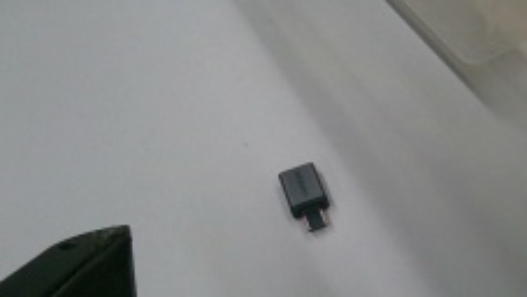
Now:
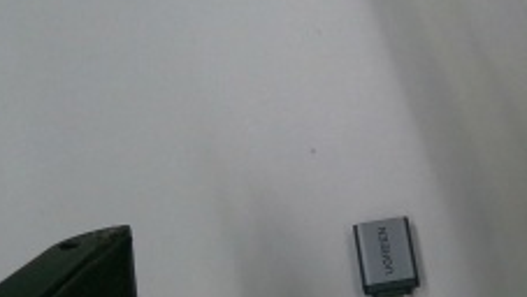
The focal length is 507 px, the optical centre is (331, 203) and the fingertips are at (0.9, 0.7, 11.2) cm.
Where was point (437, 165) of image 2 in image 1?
[328, 133]
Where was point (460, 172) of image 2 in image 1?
[344, 134]
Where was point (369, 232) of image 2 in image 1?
[289, 176]
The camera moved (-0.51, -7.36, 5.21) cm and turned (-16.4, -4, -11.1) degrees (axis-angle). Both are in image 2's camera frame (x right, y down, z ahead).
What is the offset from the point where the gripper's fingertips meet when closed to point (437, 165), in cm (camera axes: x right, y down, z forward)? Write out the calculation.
Match in image 1: (328, 133)
Lens distortion: small
Without the rotation = (328, 133) rotated by (16.4, 4, 11.1) degrees = (394, -21)
Parallax in y = -21 − 165 = -186 px
Pixels from centre = -21 − 203 = -224 px
Depth = (focal length × move down − pixels from centre × move ahead) / parallax = (507 × (-7.36) − (-224) × 5.21) / (-186) = (-3731.52 − (-1167.04)) / (-186) = -2564.48 / (-186) = 13.8 cm
Right of the camera = (x − centre x) × depth / focal length = (437 − 331) × 13.8 / 507 = 2.9 cm
Down from the camera = (y − centre y) × depth / focal length = (165 − 203) × 13.8 / 507 = -1.0 cm
From the fingertips = (right, down, depth) − fingertips = (2.9, -1.0, 13.8) − (0.9, 0.7, 11.2) = (2.0, -1.7, 2.6) cm
Between the fingers? no
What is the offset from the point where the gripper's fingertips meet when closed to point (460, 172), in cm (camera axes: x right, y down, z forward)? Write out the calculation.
Match in image 1: (344, 134)
Lens distortion: small
Without the rotation = (344, 134) rotated by (16.4, 4, 11.1) degrees = (411, -16)
Parallax in y = -16 − 172 = -188 px
Pixels from centre = -16 − 203 = -219 px
Depth = (focal length × move down − pixels from centre × move ahead) / parallax = (507 × (-7.36) − (-219) × 5.21) / (-188) = (-3731.52 − (-1140.99)) / (-188) = -2590.53 / (-188) = 13.8 cm
Right of the camera = (x − centre x) × depth / focal length = (460 − 331) × 13.8 / 507 = 3.5 cm
Down from the camera = (y − centre y) × depth / focal length = (172 − 203) × 13.8 / 507 = -0.8 cm
From the fingertips = (right, down, depth) − fingertips = (3.5, -0.8, 13.8) − (0.9, 0.7, 11.2) = (2.6, -1.5, 2.6) cm
Between the fingers? no
